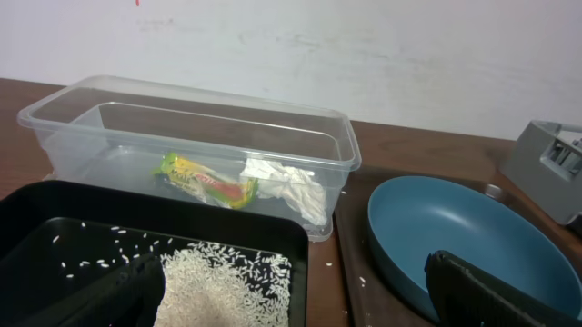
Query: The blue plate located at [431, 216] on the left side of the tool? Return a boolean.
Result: false
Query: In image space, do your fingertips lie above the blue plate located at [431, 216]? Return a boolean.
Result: false
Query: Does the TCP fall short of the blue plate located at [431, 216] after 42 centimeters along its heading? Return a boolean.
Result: false
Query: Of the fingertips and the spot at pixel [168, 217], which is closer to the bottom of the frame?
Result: the fingertips
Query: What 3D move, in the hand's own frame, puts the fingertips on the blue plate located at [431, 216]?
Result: 17.8 centimeters right, then 15.5 centimeters down, then 24.0 centimeters forward
